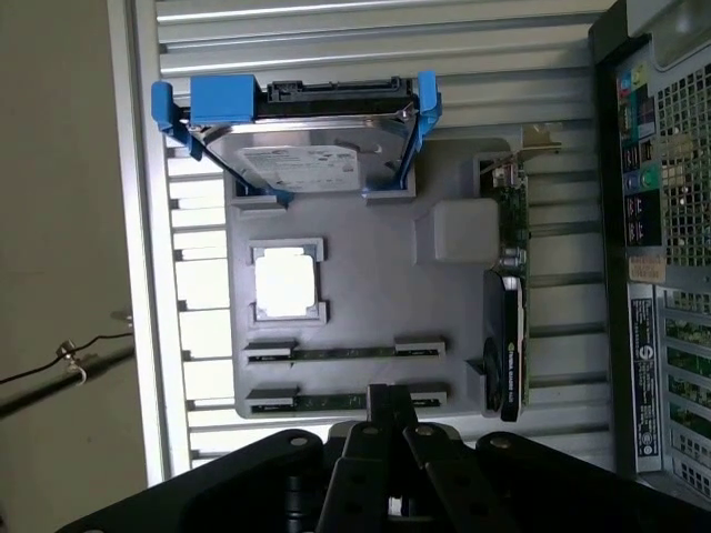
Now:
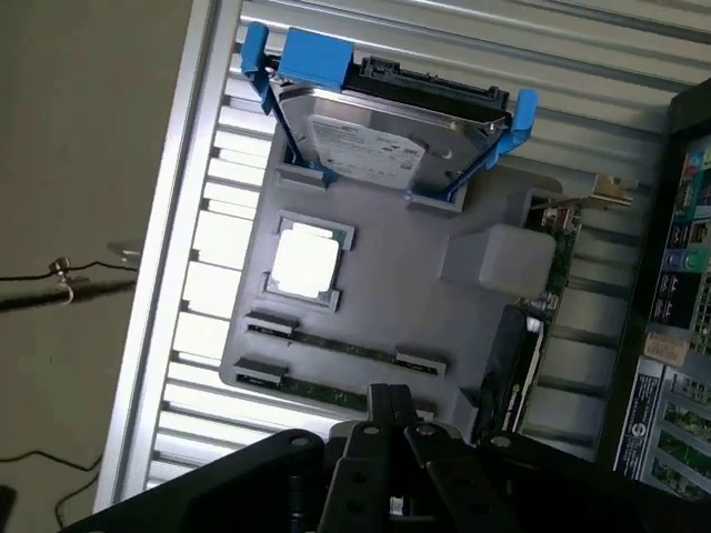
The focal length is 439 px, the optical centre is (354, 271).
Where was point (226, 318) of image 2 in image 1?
[227, 356]
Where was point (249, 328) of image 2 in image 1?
[250, 360]
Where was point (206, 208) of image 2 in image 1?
[180, 258]
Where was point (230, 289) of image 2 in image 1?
[224, 328]
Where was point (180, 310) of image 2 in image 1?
[183, 361]
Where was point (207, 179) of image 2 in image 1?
[173, 231]
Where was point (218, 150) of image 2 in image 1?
[176, 201]
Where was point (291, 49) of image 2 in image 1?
[197, 97]
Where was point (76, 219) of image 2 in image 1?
[74, 299]
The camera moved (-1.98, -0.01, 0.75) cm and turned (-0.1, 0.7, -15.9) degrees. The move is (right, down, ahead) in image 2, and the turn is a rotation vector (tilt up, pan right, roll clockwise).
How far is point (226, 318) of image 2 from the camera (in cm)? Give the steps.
Match in image 1: (227, 356)
Lens distortion: small
With the camera's turn undone = (227, 356) rotated by (0.1, -0.7, 15.9) degrees = (203, 317)
Disparity in x = 203 − 226 = -23 px
Pixels from centre = 203 − 354 = -151 px
Depth = (focal length × move right − pixels from centre × move ahead) / disparity = (439 × (-1.98) − (-151) × 0.75) / (-23) = (-869.22 − (-113.25)) / (-23) = -755.97 / (-23) = 32.9 cm
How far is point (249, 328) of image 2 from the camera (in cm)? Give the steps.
Match in image 1: (250, 360)
Lens distortion: small
With the camera's turn undone = (250, 360) rotated by (0.1, -0.7, 15.9) degrees = (224, 327)
Disparity in x = 224 − 249 = -25 px
Pixels from centre = 224 − 354 = -130 px
Depth = (focal length × move right − pixels from centre × move ahead) / disparity = (439 × (-1.98) − (-130) × 0.75) / (-25) = (-869.22 − (-97.5)) / (-25) = -771.72 / (-25) = 30.9 cm
